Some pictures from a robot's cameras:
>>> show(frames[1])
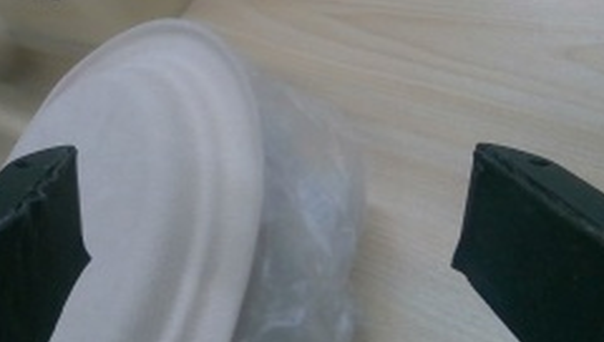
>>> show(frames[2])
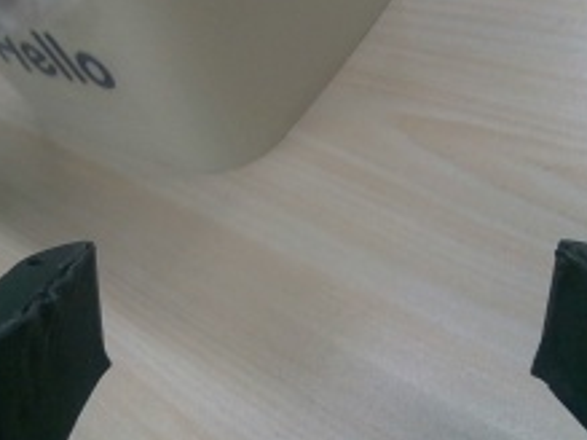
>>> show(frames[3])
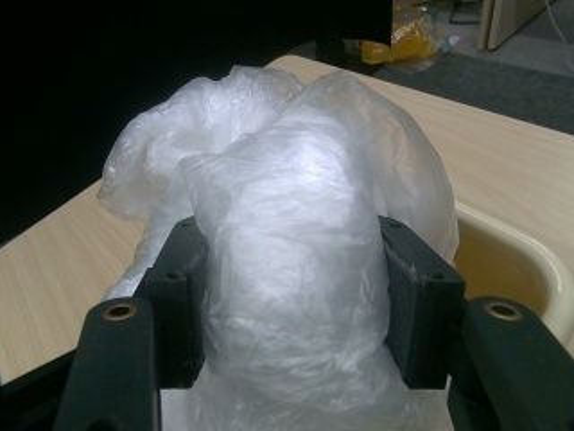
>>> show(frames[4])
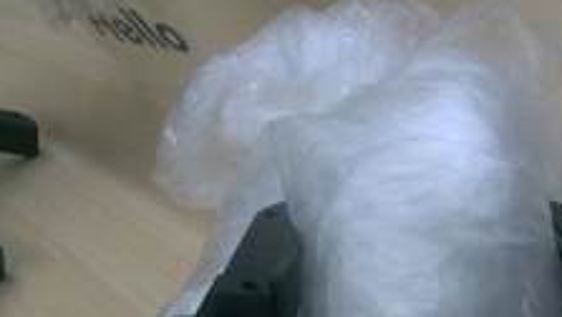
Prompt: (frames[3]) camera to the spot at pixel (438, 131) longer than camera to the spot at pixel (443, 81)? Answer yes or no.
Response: no

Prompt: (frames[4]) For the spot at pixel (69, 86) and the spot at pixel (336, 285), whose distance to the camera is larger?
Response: the spot at pixel (69, 86)

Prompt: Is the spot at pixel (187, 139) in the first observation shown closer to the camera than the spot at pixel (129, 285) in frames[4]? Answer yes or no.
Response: yes

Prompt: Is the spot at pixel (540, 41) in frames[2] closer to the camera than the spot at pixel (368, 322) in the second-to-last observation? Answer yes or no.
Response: no

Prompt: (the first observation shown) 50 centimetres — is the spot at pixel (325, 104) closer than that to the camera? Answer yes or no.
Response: yes

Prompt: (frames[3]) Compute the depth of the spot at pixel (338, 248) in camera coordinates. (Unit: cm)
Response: about 8.5 centimetres

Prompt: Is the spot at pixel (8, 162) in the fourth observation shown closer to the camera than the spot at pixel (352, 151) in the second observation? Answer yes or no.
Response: no

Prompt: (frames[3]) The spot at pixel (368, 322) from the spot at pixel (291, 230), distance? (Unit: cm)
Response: about 2.5 centimetres

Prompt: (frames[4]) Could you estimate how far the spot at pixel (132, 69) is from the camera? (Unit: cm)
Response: about 29.9 centimetres

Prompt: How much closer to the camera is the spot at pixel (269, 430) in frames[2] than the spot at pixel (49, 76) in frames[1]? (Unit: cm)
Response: 14.1 centimetres

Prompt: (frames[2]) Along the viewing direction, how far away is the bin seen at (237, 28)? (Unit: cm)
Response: about 18.0 centimetres

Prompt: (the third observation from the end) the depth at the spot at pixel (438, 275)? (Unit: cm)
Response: about 16.6 centimetres

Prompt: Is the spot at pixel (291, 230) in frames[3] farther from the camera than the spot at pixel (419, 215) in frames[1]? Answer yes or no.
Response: no

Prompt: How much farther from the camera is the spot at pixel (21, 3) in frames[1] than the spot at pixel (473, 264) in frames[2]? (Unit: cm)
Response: 11.5 centimetres

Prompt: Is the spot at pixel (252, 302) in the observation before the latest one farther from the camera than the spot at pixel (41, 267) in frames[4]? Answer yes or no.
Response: no

